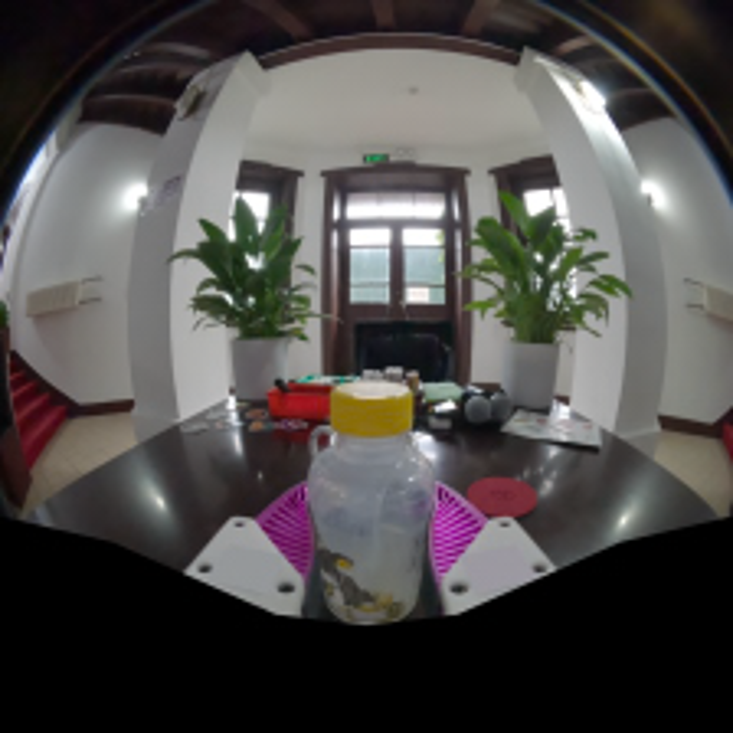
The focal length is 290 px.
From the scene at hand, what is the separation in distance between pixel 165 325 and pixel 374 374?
3.559 feet

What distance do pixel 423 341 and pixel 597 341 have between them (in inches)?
36.39

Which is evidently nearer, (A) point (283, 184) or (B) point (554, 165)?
(B) point (554, 165)

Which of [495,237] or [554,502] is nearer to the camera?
[554,502]

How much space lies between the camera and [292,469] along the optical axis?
0.368 metres

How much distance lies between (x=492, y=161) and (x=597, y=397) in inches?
136.26

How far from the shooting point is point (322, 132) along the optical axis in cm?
253.8

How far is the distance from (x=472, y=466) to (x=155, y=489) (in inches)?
17.14

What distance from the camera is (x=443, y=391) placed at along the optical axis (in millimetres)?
639

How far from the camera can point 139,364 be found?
1.160 meters

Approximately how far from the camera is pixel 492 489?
11.91 inches

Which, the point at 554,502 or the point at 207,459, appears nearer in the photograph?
the point at 554,502

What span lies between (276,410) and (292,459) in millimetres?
199

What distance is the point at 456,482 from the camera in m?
0.331

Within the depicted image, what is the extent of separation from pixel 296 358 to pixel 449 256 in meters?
2.442

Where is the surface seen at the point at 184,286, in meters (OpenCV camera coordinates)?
(-0.891, -0.387, 1.153)

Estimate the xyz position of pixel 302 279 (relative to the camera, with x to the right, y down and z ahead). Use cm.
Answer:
(-82.2, -109.0, 347.6)

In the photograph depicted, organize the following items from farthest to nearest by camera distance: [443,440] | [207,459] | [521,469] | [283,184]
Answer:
[283,184] → [443,440] → [207,459] → [521,469]

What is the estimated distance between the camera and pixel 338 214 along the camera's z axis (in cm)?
344.4

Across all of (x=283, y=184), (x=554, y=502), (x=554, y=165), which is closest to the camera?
(x=554, y=502)

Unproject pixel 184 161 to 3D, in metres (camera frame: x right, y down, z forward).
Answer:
(-0.946, -1.055, 0.938)

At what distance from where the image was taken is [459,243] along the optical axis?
3.262 metres

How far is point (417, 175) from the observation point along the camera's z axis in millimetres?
3080
